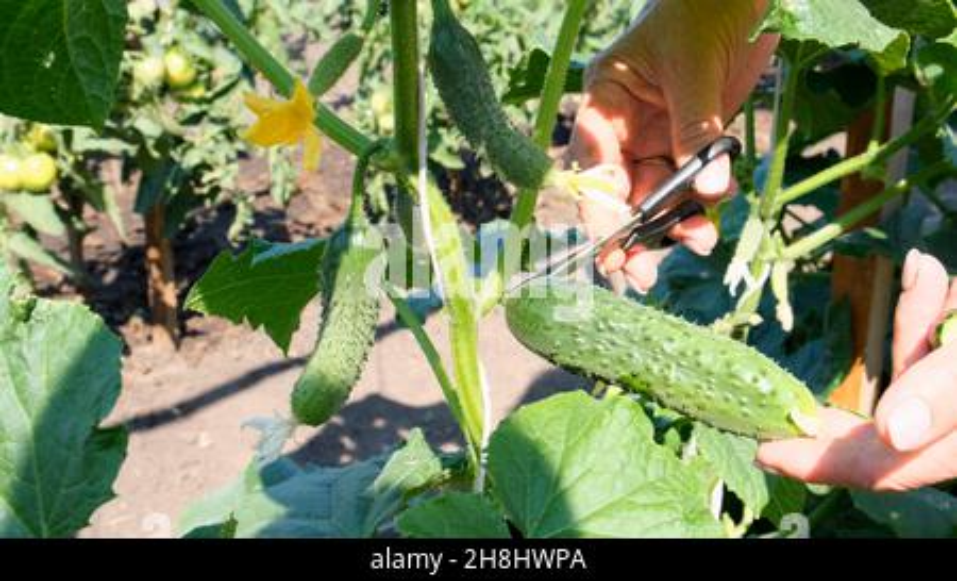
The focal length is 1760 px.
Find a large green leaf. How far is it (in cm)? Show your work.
Pixel: (317, 496)
Edge pixels: (181, 522), (441, 473)
Span in pixels = √((441 - 181)² + (522 - 473)²) = 265 px
True span ≈ 12.6 cm
Depth = focal length · true span / span in pixels = 1760 · 12.6 / 265 = 83.7 cm
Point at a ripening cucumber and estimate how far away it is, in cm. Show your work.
Pixel: (662, 358)
Edge pixels: (507, 299), (815, 420)
Span in pixels = √((815 - 507)² + (420 - 299)²) = 331 px
True span ≈ 13.2 cm
Depth = focal length · true span / span in pixels = 1760 · 13.2 / 331 = 70.2 cm
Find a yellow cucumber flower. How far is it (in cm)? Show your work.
Pixel: (286, 124)
Edge pixels: (245, 94), (320, 147)
Span in pixels = √((320 - 245)² + (147 - 94)²) = 92 px
True span ≈ 3.4 cm
Depth = focal length · true span / span in pixels = 1760 · 3.4 / 92 = 65.0 cm
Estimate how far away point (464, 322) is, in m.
0.72
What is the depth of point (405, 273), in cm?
76.5
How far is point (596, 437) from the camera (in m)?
0.73
